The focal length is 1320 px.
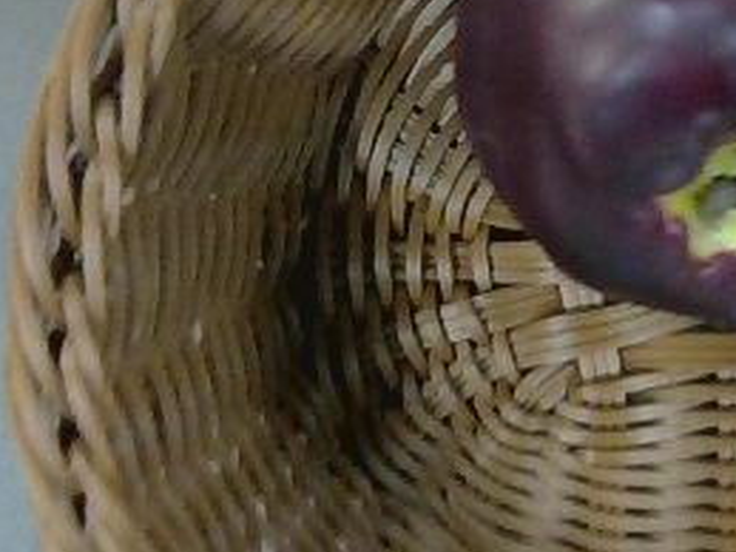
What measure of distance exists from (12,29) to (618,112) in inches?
5.29

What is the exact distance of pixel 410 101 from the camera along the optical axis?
25.5 centimetres

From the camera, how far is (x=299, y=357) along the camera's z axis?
26.8cm

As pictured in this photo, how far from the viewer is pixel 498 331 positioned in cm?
26.7

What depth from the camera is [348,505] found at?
272mm

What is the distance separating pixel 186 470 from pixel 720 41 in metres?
0.12

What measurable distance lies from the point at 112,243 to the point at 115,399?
2.5 centimetres

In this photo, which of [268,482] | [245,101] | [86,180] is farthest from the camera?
[268,482]

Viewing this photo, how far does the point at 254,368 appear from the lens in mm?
257

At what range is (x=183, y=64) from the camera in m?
0.21

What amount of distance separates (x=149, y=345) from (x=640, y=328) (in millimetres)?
98

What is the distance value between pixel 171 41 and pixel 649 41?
0.07 m

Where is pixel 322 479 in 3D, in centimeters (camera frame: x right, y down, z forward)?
(-0.8, 3.9, 26.9)

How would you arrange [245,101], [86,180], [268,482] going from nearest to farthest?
[86,180] < [245,101] < [268,482]

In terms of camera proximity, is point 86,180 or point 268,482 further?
point 268,482

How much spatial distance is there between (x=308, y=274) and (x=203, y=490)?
0.05 metres

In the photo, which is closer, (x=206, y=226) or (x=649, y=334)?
(x=206, y=226)

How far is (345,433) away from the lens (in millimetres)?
273

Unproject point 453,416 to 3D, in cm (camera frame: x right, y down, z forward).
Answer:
(1.7, 2.8, 27.3)

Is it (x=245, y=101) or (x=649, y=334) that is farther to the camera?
(x=649, y=334)

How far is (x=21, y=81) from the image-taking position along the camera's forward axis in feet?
0.87

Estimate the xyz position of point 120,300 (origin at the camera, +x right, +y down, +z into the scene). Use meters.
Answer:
(-0.037, 0.003, 0.212)

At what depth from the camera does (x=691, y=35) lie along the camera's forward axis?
0.572 feet
